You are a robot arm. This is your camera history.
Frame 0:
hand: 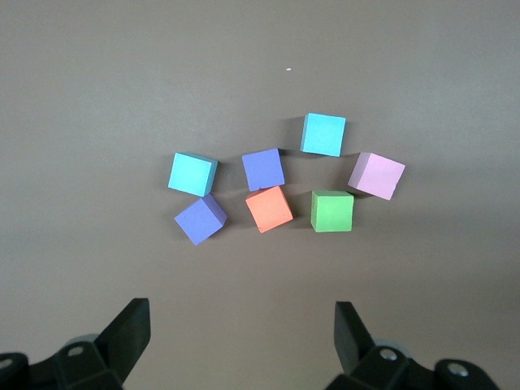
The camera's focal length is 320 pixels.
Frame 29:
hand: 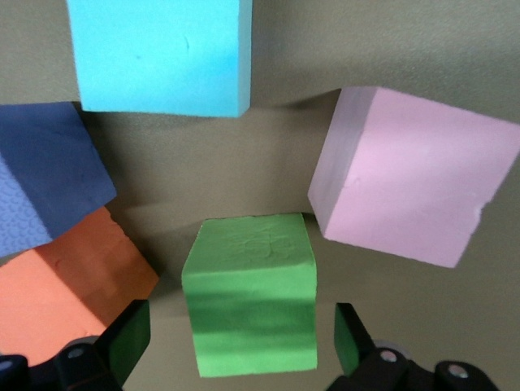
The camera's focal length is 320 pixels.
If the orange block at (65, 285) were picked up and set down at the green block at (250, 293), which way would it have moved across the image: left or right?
Right.
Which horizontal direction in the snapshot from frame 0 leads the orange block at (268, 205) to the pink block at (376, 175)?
Right.
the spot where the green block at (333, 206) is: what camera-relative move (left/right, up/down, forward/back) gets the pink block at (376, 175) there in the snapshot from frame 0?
Left 6.8 cm, then down 5.1 cm, then forward 1.0 cm.
